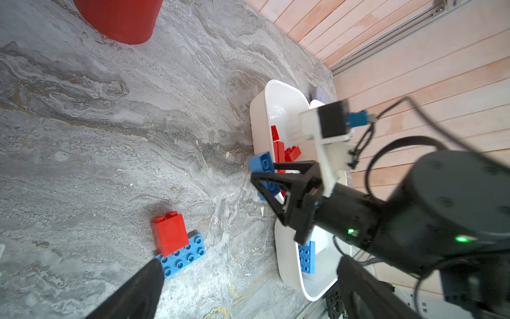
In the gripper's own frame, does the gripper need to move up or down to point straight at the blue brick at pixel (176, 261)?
Down.
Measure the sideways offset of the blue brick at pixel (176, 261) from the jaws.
0.096 metres to the left.
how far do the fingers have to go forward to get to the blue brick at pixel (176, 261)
0.099 metres.
